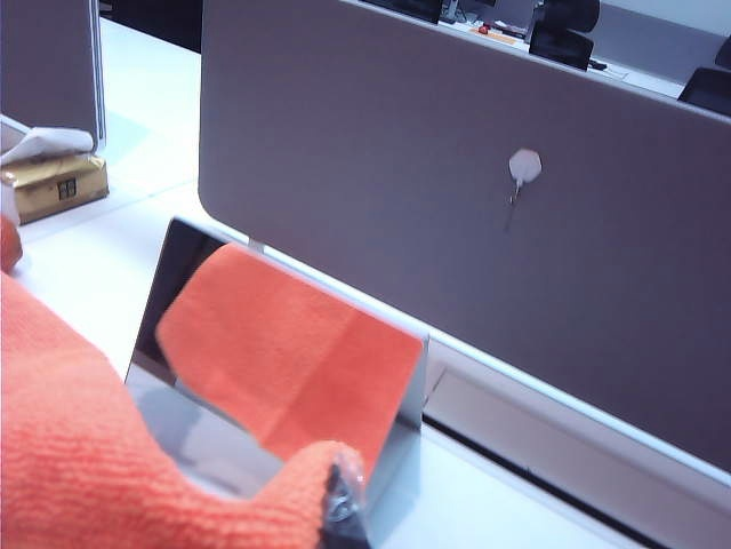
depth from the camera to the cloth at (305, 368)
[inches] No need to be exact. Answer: 13 inches.
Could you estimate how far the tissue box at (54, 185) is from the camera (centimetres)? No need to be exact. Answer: 69 centimetres.
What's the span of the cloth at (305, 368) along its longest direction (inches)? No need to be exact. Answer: 7 inches.
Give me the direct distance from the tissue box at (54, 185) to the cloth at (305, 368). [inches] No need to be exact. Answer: 22 inches.
